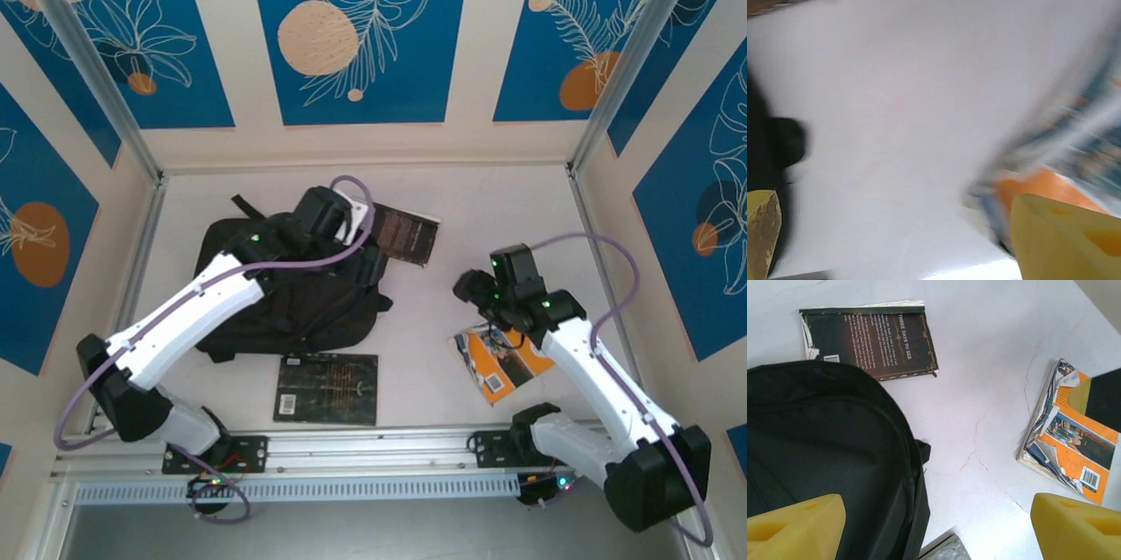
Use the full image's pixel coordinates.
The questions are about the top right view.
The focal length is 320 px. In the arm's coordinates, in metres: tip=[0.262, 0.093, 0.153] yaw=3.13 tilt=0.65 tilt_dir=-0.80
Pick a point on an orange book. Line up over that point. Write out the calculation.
Orange book: pixel (1086, 151)
Going straight down, the gripper lands at: (990, 141)
Offset right in the image ~ 0.055 m
Offset up in the image ~ 0.002 m
Image right, in the arm's axes = (cos(yaw), sin(yaw)) = (cos(3.13), sin(3.13)) = (-1.000, 0.012)
Image up, in the arm's axes = (-sin(yaw), cos(yaw)) = (-0.012, -1.000)
Move = offset right * image right + offset up * image up = 0.055 * (-1.000, 0.012) + 0.002 * (-0.012, -1.000) = (-0.055, -0.001) m
New position = tip + move = (0.262, 0.093) + (-0.055, -0.001) = (0.207, 0.092) m
Length of the move = sqrt((-0.055)**2 + (-0.001)**2) = 0.055 m
Lined up before the move (within 0.02 m)? 0.055 >= 0.02, so no
